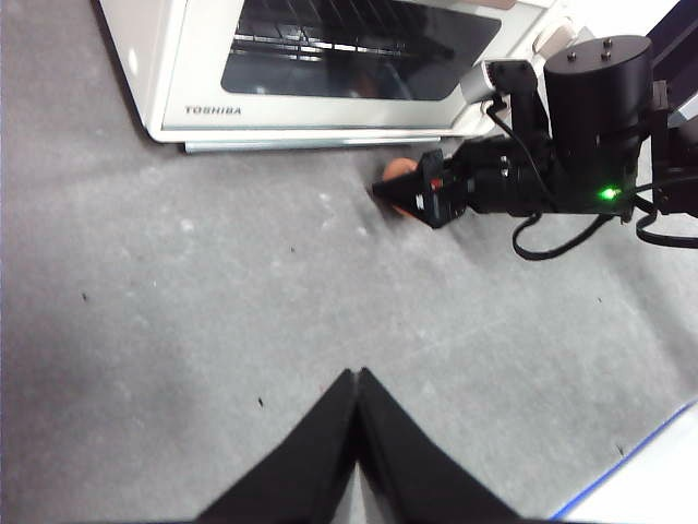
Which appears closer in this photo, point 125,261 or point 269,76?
point 125,261

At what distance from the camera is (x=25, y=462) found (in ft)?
0.813

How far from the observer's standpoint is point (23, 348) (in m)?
0.273

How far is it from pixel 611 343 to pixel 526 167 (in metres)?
0.246

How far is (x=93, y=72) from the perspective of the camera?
15.56 inches

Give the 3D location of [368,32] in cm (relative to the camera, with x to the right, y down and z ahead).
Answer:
(0.8, -16.4, 35.3)

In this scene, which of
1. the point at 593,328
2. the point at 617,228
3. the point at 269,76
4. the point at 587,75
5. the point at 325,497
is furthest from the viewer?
the point at 617,228

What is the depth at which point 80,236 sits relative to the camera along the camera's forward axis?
321mm

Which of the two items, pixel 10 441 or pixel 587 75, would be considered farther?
pixel 587 75

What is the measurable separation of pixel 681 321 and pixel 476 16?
43.8 cm

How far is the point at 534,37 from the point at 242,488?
46.3cm

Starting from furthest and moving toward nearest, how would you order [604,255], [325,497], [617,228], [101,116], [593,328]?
[617,228] > [604,255] > [593,328] > [101,116] > [325,497]

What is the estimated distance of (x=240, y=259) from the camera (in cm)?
36.5

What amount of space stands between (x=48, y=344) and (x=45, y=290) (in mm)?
34

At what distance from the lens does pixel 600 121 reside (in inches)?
12.31

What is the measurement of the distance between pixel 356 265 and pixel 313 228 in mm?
47

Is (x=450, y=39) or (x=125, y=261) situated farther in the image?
(x=450, y=39)

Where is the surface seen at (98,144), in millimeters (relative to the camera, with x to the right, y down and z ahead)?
(-188, -86, 362)

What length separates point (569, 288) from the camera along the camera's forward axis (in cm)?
52.4

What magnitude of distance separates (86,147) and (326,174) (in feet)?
0.627

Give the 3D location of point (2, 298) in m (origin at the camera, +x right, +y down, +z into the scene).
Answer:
(-0.201, 0.020, 0.281)

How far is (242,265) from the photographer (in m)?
0.363

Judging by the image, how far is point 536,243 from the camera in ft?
1.772
